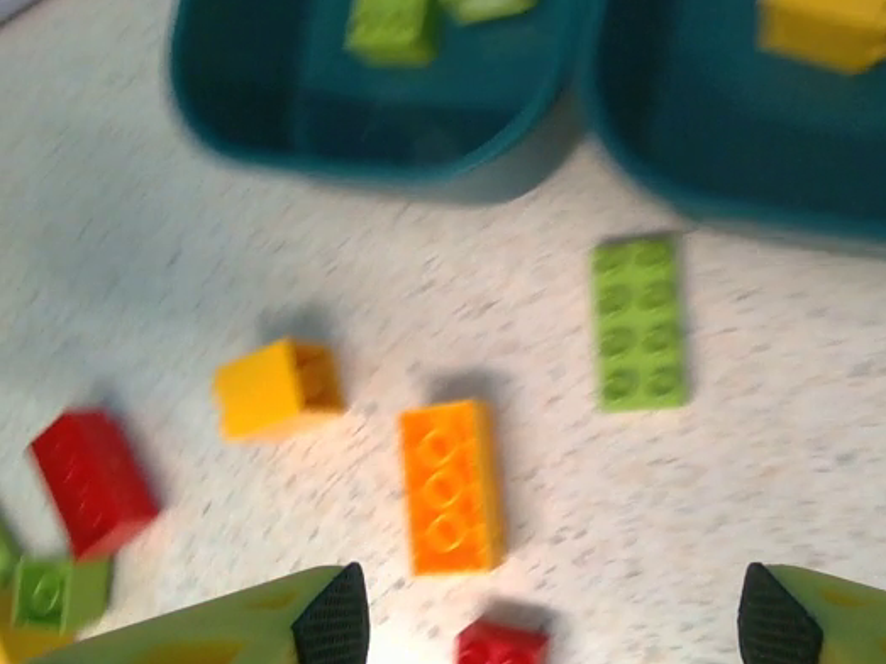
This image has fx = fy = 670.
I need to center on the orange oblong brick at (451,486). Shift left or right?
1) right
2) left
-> 2
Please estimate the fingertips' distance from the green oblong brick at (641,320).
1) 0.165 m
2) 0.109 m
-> 1
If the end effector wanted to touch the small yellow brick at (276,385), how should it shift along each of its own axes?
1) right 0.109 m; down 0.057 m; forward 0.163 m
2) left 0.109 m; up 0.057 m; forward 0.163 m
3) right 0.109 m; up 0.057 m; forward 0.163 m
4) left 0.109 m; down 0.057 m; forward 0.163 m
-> 4
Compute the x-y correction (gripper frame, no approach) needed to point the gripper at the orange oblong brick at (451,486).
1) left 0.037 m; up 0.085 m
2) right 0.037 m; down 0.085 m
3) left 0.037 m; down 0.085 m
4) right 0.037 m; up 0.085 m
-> 3
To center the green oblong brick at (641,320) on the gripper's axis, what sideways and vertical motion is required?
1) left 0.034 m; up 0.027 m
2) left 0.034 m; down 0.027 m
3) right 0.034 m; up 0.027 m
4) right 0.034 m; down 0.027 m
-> 4
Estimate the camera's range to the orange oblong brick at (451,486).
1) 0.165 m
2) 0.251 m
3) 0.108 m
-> 2
